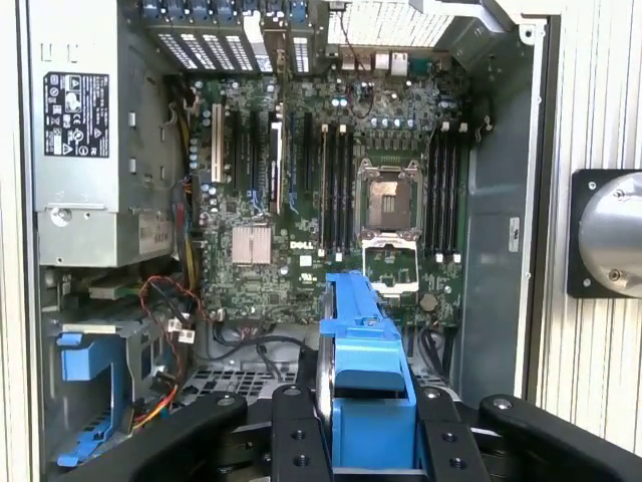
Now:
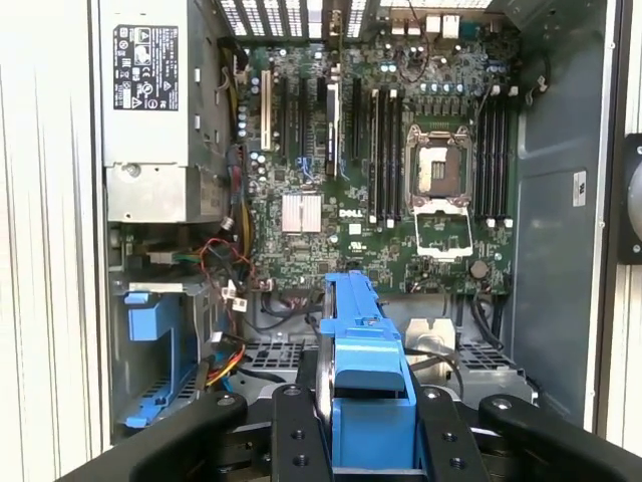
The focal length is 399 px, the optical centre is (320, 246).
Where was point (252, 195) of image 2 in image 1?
[203, 226]
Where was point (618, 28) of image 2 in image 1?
[544, 84]
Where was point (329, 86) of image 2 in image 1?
[273, 125]
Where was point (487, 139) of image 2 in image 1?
[437, 173]
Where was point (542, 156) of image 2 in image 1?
[488, 194]
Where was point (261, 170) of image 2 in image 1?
[212, 201]
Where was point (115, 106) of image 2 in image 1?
[46, 152]
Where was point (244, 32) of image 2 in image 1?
[194, 66]
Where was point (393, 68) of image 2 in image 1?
[344, 103]
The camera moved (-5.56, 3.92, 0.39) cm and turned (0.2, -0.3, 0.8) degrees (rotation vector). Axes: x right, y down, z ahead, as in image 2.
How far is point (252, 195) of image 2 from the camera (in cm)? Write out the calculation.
In image 1: (203, 226)
Lens distortion: small
With the camera's turn undone = (203, 226) rotated by (-0.2, 0.3, -0.8) degrees = (205, 229)
Shift in x = 205 - 252 = -47 px
Pixels from centre = 205 - 320 = -115 px
Depth = (focal length · move right - pixels from centre · move ahead) / shift = (399 · (-5.56) - (-115) · 0.39) / (-47) = (-2218.44 - (-44.85)) / (-47) = -2173.59 / (-47) = 46.2 cm
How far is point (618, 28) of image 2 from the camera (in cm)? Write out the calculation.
In image 1: (544, 84)
Lens distortion: small
With the camera's turn undone = (544, 84) rotated by (-0.2, 0.3, -0.8) degrees = (544, 82)
Shift in x = 544 - 618 = -74 px
Pixels from centre = 544 - 320 = 224 px
Depth = (focal length · move right - pixels from centre · move ahead) / shift = (399 · (-5.56) - 224 · 0.39) / (-74) = (-2218.44 - 87.36) / (-74) = -2305.8 / (-74) = 31.2 cm
